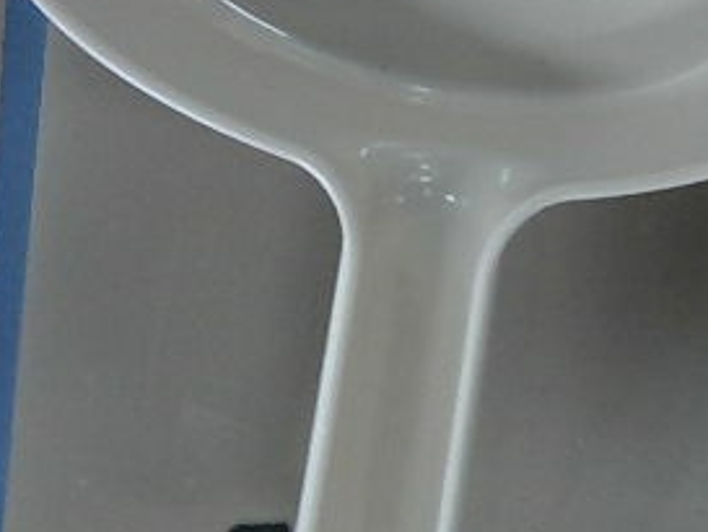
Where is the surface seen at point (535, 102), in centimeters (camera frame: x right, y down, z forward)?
(4.2, -3.8, 27.8)

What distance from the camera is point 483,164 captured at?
0.236m

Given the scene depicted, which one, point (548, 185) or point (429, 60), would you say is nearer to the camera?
point (548, 185)

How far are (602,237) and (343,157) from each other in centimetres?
8.2

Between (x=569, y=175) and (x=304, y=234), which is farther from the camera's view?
(x=304, y=234)

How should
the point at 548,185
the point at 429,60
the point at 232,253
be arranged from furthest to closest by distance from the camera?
1. the point at 232,253
2. the point at 429,60
3. the point at 548,185

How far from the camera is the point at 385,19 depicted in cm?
28.1

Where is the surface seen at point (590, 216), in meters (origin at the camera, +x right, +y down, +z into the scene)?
(0.057, -0.012, 0.291)

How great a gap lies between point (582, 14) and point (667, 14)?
0.020 metres

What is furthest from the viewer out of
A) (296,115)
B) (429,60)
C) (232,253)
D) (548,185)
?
(232,253)

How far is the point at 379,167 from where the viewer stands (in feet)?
0.779

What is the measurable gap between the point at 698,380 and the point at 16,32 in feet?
0.603

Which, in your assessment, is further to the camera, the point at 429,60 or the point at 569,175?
the point at 429,60

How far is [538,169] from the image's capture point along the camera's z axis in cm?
23.3

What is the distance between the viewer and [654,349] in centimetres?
29.7

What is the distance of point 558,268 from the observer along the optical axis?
29.5cm

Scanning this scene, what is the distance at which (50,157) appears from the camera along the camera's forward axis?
303mm

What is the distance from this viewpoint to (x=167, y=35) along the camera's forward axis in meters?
0.270

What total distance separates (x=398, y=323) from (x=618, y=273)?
85 millimetres

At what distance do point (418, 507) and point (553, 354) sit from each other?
3.20 inches

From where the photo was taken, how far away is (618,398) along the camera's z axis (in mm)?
301

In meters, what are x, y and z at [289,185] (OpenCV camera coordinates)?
(-0.015, -0.019, 0.298)

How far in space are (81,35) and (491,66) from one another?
8.9cm
